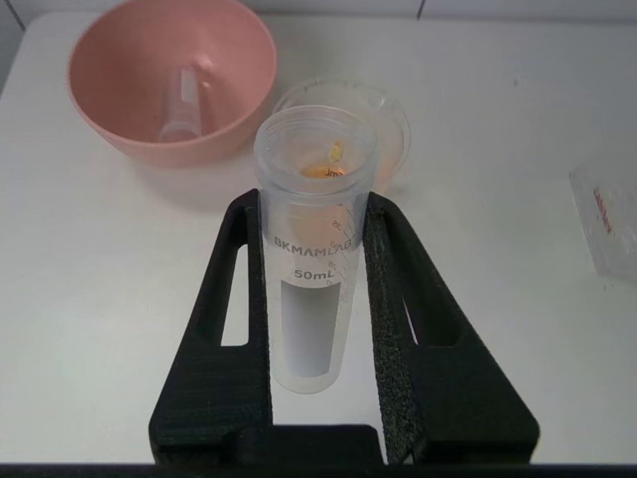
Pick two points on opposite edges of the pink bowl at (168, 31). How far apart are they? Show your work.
Actual size ≈ 14.7 cm
Edges: (68, 78), (274, 78)
Size in pixels = 274 - 68 = 206 px
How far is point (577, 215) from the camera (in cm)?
35.3
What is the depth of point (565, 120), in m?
0.392
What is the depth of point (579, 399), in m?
0.298
